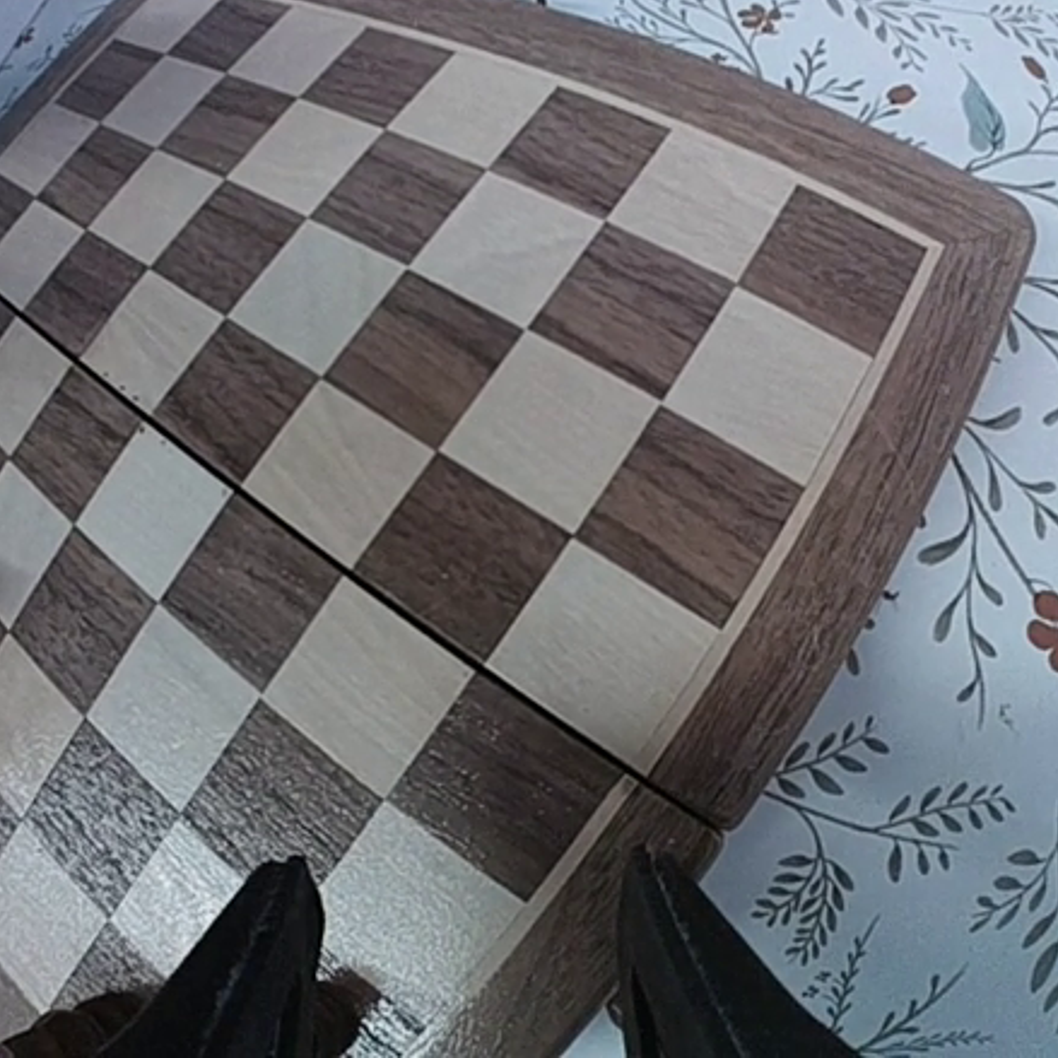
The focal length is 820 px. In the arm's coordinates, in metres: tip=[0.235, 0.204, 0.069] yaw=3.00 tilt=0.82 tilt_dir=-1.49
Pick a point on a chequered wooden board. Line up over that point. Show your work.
Chequered wooden board: at (526, 341)
Where the gripper would land: (513, 861)
Gap right in the image: about 0.007 m
Gap up in the image: about 0.095 m
Image right, in the arm's axes = (cos(yaw), sin(yaw)) = (cos(3.00), sin(3.00)) = (-0.990, 0.141)
Image up, in the arm's axes = (-sin(yaw), cos(yaw)) = (-0.141, -0.990)
Move = gap right * image right + gap up * image up = 0.007 * (-0.990, 0.141) + 0.095 * (-0.141, -0.990) = (-0.020, -0.093) m
Goal = tip + move = (0.235, 0.204) + (-0.020, -0.093) = (0.215, 0.111) m
Distance to move = sqrt((-0.020)^2 + (-0.093)^2) = 0.095 m
Lined up before moving (within 0.02 m)? 0.095 >= 0.02, so no
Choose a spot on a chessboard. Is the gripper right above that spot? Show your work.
Chessboard: at (435, 389)
Where the gripper would land: (513, 861)
Gap right in the image: about -0.011 m
Gap up in the image: about 0.087 m
Image right, in the arm's axes = (cos(yaw), sin(yaw)) = (cos(3.00), sin(3.00)) = (-0.990, 0.141)
Image up, in the arm's axes = (-sin(yaw), cos(yaw)) = (-0.141, -0.990)
Move = gap right * image right + gap up * image up = -0.011 * (-0.990, 0.141) + 0.087 * (-0.141, -0.990) = (-0.001, -0.088) m
Goal = tip + move = (0.235, 0.204) + (-0.001, -0.088) = (0.234, 0.116) m
Distance to move = sqrt((-0.001)^2 + (-0.088)^2) = 0.088 m
Lined up (within 0.02 m)? 0.088 >= 0.02, so no
